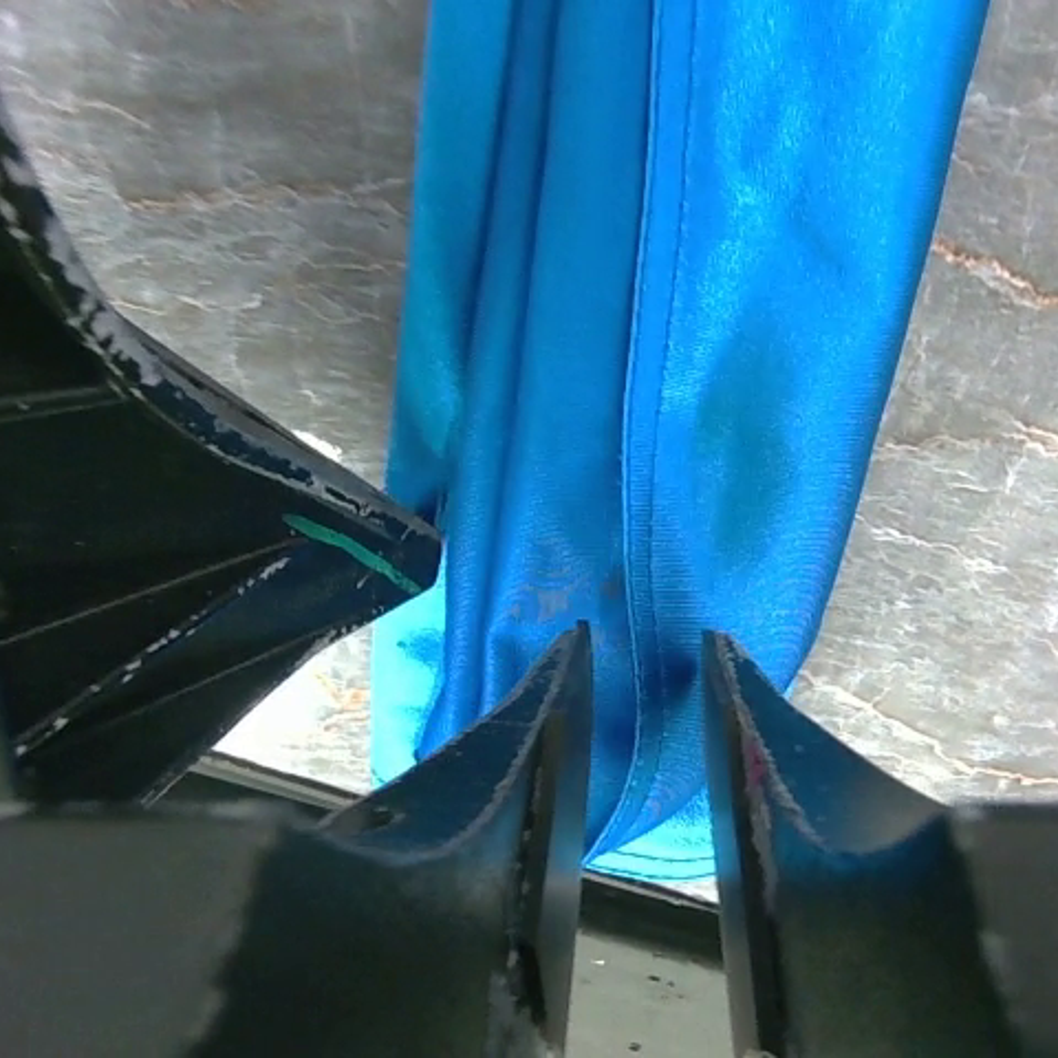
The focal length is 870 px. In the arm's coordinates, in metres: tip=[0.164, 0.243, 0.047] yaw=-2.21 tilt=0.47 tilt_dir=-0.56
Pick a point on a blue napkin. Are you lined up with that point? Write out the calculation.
Blue napkin: at (677, 197)
Going straight down, the gripper lands at: (648, 623)
Gap right in the picture: about 0.004 m
Gap up in the picture: about 0.073 m
Picture right, in the arm's axes = (cos(yaw), sin(yaw)) = (cos(-2.21), sin(-2.21)) = (-0.597, -0.803)
Picture up, in the arm's axes = (-sin(yaw), cos(yaw)) = (0.803, -0.597)
Move = gap right * picture right + gap up * picture up = 0.004 * (-0.597, -0.803) + 0.073 * (0.803, -0.597) = (0.056, -0.047) m
New position = tip + move = (0.164, 0.243) + (0.056, -0.047) = (0.220, 0.196) m
Distance to move = sqrt(0.056^2 + (-0.047)^2) = 0.073 m
Lined up (within 0.02 m)? 0.073 >= 0.02, so no
